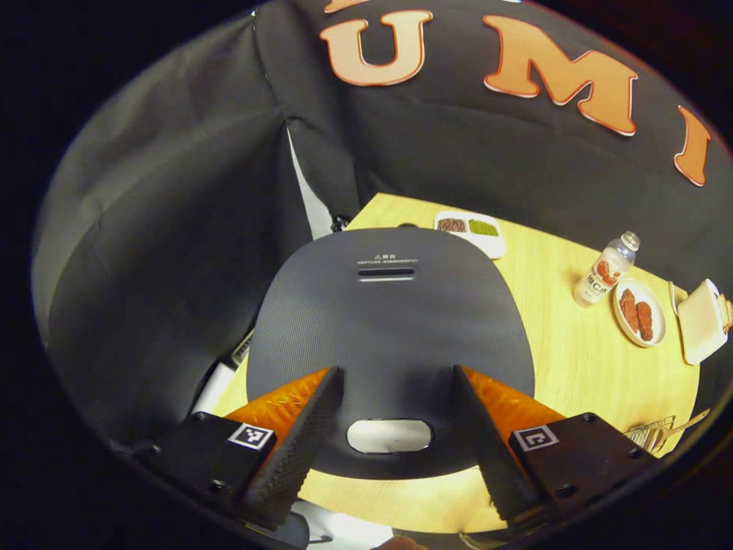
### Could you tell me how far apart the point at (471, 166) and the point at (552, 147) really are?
approx. 22.9 cm

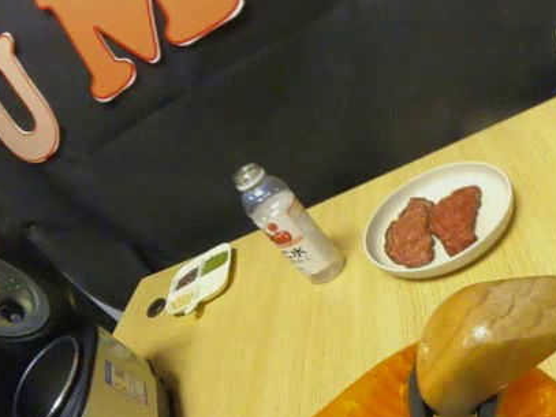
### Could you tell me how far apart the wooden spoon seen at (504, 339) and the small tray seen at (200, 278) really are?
approx. 79.1 cm

